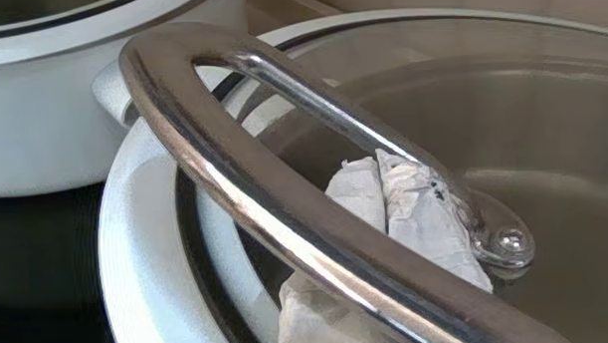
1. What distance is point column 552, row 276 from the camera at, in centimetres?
30.0
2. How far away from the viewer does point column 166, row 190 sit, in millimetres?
162
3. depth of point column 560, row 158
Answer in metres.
0.321
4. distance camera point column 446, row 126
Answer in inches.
12.4
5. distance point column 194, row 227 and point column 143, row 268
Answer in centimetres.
1.8
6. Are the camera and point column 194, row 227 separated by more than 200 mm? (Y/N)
N.
